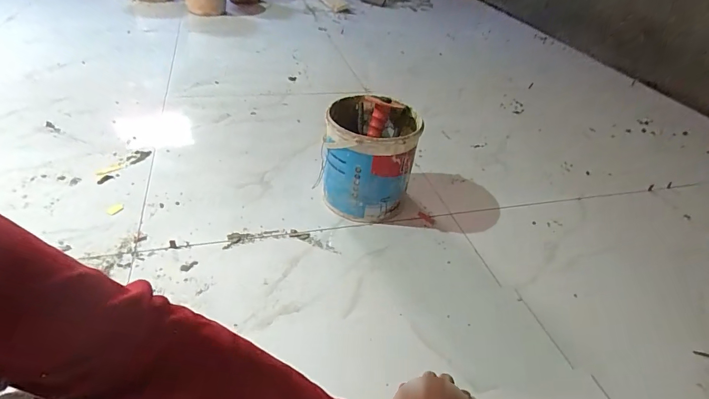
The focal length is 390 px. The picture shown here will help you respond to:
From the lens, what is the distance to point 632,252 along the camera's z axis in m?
0.774

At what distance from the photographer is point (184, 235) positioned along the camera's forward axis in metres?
0.691

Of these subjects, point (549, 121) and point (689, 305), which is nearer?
point (689, 305)

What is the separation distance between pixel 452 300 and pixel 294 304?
0.255 m

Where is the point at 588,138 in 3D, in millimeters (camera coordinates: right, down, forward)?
(702, -184, 1157)

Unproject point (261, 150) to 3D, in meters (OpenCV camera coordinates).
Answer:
(-0.228, -0.120, 0.941)

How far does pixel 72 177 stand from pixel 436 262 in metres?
0.736

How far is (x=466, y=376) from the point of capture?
0.525m

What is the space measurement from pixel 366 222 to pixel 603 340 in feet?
1.441

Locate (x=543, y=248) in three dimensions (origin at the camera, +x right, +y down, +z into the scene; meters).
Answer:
(0.369, 0.096, 0.753)

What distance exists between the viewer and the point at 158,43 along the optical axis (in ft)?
4.629

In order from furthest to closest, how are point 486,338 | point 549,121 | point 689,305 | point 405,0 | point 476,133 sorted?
point 405,0, point 549,121, point 476,133, point 689,305, point 486,338

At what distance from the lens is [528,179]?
0.980 metres

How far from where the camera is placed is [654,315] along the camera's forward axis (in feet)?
2.134

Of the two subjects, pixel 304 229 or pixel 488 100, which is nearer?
pixel 304 229

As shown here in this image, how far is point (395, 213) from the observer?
2.544 feet

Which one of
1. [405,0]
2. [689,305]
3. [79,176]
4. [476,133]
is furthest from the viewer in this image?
[405,0]

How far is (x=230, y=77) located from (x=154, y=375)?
3.569 ft

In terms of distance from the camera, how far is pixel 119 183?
0.774 m

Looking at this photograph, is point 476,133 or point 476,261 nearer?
point 476,261

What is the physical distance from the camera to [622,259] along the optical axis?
74.9 centimetres

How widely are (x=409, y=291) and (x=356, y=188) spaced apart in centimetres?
20.9

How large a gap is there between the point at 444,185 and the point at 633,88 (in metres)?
1.047
